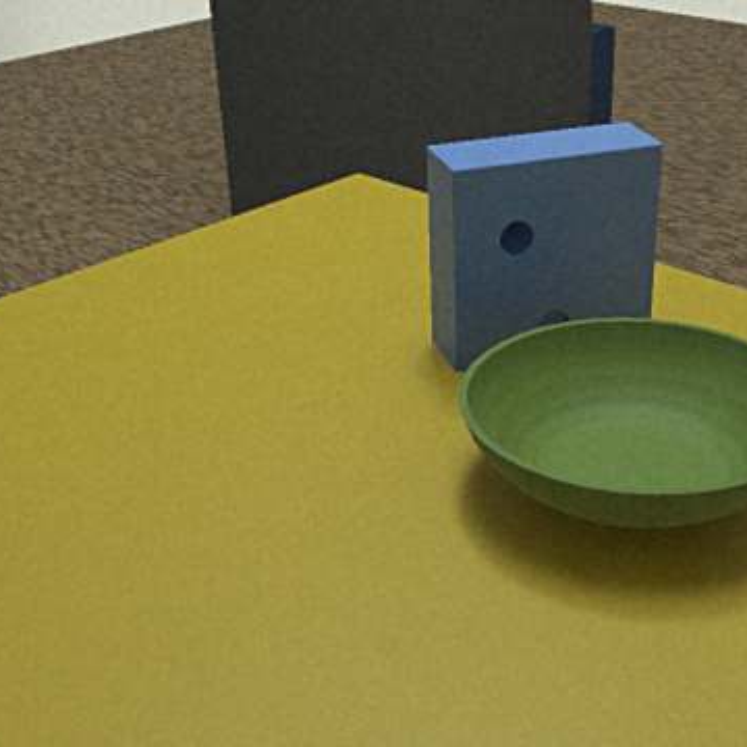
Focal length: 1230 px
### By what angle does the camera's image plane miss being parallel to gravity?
Roughly 28°

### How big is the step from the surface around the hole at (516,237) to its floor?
Roughly 2.0 cm

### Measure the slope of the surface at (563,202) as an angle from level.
Roughly 90°

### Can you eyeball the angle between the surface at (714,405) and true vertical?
Roughly 49°

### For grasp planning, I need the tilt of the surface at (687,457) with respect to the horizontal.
Roughly 0°

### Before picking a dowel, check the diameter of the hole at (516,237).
Roughly 1.5 cm

